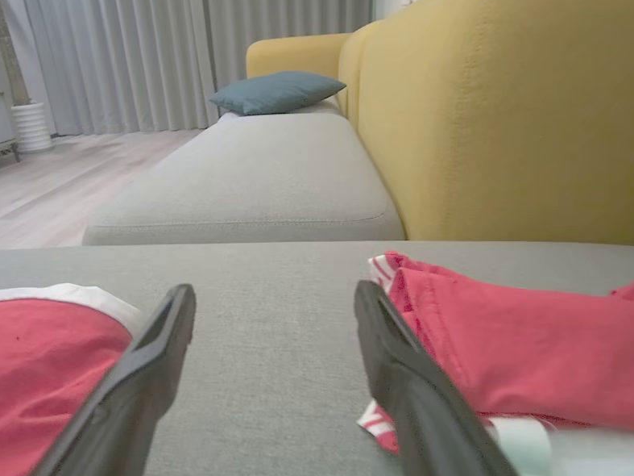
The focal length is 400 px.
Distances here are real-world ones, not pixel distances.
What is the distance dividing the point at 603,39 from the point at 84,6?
416.0 cm

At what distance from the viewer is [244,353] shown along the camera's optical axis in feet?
0.869

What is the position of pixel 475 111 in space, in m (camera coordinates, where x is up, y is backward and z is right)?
(0.155, -0.522, 0.193)

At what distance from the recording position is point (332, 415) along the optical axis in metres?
0.221

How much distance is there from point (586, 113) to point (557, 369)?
0.409 m

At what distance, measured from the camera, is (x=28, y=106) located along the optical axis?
2929 mm

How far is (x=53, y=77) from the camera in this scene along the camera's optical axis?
11.746 ft

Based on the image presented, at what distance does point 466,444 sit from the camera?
0.209 ft

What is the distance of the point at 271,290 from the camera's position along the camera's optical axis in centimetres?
34.3

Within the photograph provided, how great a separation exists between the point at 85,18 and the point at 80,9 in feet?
0.265

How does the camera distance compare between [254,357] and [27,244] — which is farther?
[27,244]

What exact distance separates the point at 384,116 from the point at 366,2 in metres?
3.022

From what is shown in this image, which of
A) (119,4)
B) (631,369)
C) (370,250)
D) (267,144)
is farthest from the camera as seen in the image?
(119,4)

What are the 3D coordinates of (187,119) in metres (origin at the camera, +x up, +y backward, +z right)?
(1.138, -3.770, -1.250)

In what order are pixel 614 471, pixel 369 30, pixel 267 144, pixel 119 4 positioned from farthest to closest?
pixel 119 4, pixel 369 30, pixel 267 144, pixel 614 471

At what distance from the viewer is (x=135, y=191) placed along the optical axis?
2.371 feet

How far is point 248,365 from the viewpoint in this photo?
0.255 metres

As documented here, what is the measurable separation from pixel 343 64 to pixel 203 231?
1942 mm

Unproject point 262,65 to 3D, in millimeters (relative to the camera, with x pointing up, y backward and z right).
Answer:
(1201, -2818, -388)

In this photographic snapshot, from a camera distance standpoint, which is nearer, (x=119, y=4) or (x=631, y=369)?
(x=631, y=369)

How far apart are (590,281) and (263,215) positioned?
1.403ft

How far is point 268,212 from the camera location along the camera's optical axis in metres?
0.644

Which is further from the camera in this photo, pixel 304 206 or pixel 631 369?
pixel 304 206
